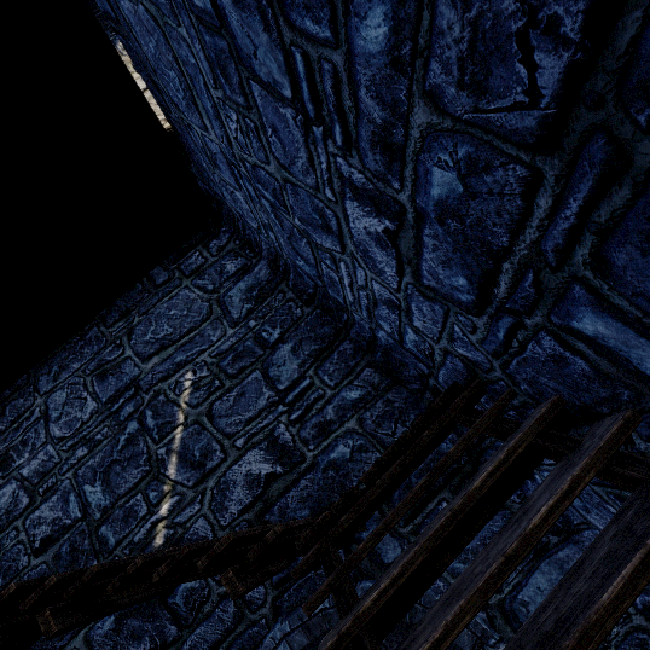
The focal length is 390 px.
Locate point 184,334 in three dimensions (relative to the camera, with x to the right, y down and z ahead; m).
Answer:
(-2.10, 0.14, 5.72)

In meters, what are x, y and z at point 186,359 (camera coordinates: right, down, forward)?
(-2.00, 0.50, 5.53)

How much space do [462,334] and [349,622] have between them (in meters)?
1.89

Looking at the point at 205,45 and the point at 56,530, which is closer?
the point at 205,45

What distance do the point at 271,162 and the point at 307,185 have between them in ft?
1.60

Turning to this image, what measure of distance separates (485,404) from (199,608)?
3.81 metres

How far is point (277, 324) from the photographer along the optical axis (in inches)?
218

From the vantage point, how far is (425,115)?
162 cm

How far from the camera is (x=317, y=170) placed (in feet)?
9.00

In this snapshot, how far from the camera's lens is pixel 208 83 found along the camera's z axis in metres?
3.13

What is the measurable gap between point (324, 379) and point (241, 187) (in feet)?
8.52

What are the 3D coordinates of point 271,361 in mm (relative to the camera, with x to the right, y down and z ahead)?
(-746, 511, 5309)

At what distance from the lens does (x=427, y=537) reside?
1.91 metres

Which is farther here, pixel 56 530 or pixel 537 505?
pixel 56 530

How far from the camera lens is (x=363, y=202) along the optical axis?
8.38ft

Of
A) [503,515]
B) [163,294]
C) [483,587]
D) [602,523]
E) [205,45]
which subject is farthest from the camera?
[163,294]

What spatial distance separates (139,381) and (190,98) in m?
3.75

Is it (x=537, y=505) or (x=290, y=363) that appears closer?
(x=537, y=505)

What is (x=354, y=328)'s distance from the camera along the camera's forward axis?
16.4 feet

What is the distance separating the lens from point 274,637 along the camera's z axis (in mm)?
3937

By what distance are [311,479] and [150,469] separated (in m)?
2.14

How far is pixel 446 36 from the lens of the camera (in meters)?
1.31

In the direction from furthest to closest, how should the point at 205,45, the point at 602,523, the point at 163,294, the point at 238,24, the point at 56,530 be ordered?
the point at 163,294, the point at 56,530, the point at 602,523, the point at 205,45, the point at 238,24
